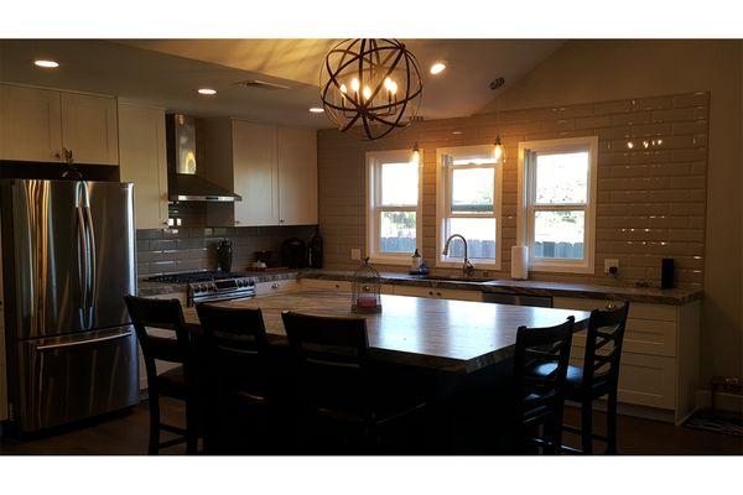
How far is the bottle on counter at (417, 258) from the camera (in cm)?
593.8
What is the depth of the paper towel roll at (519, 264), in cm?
535.5
